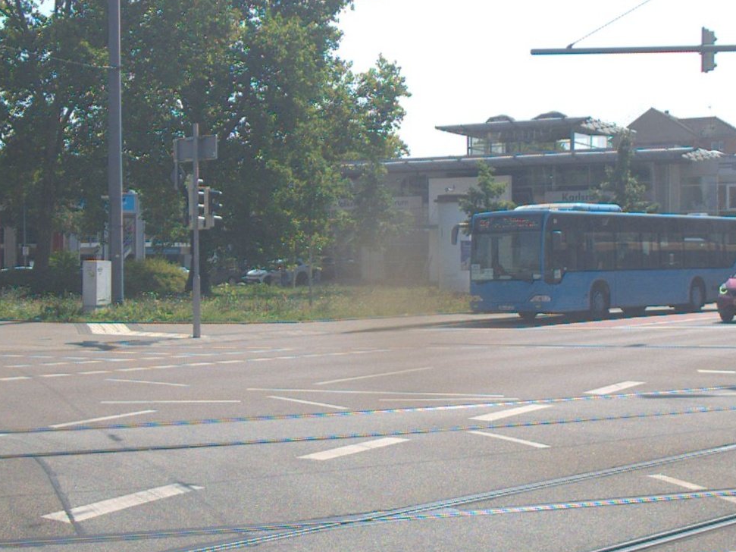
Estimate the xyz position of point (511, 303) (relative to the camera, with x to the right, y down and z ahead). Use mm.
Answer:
(3783, 688, 33005)

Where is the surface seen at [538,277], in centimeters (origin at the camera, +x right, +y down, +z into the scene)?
(440, 4, 3233)

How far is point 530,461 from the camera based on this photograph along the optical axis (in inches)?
377

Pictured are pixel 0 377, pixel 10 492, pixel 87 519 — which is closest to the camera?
pixel 87 519

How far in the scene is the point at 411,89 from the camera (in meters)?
54.6

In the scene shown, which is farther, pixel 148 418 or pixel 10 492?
pixel 148 418

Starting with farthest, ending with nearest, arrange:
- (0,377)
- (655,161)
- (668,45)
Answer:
(655,161), (668,45), (0,377)

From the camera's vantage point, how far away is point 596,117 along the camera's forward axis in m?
81.1

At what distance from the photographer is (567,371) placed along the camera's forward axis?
16625mm

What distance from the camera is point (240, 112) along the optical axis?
1899 inches

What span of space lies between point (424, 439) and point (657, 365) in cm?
821

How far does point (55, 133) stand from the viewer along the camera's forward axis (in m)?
47.9

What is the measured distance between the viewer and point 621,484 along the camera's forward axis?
861cm

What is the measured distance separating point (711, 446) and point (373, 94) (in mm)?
44179

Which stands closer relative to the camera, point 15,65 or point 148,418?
point 148,418

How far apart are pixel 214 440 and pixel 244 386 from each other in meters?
4.15

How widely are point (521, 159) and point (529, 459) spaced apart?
215 ft

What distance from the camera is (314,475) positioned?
867 centimetres

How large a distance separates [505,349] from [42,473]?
43.5 ft

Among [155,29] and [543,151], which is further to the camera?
[543,151]

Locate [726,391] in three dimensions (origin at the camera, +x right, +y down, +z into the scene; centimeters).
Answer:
(413, 127, 1459)

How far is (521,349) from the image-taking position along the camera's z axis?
823 inches

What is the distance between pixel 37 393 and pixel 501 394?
529 cm
